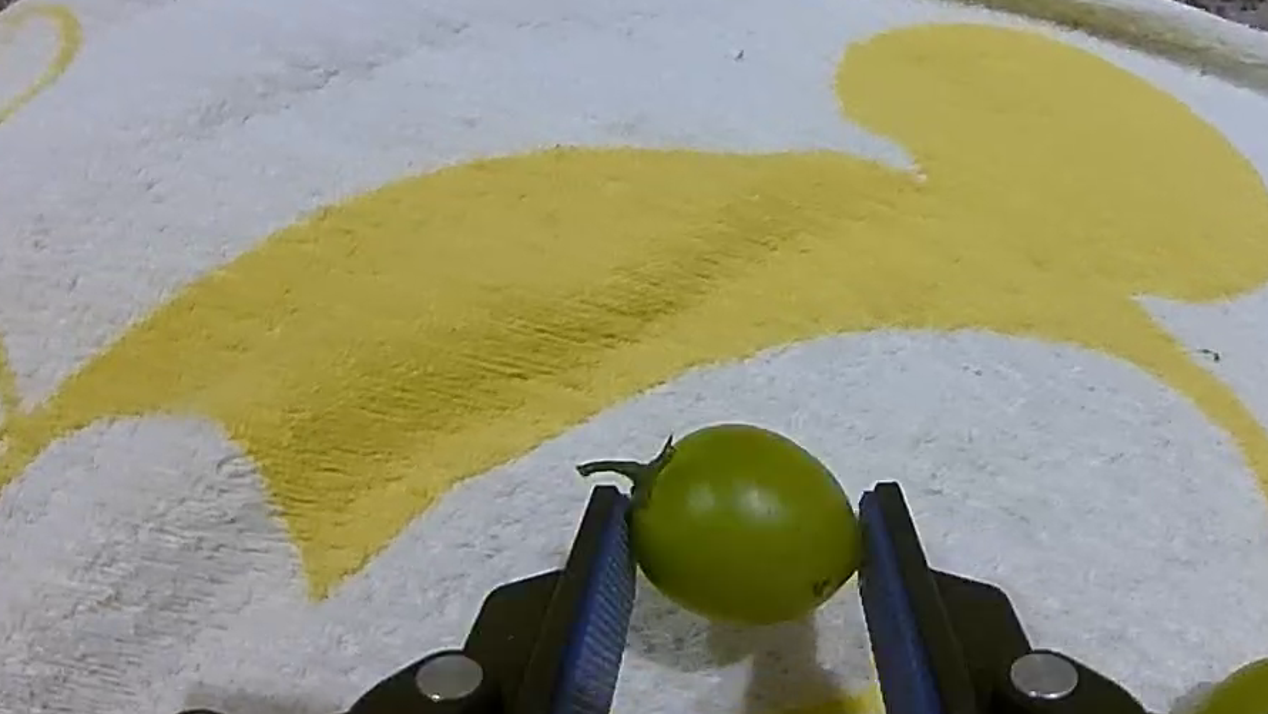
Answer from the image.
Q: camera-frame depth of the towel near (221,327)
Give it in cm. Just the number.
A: 15.9
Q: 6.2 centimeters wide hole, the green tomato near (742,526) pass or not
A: yes
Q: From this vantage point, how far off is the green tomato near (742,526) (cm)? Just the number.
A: 11.2
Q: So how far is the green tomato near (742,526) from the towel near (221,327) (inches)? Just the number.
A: 4.7
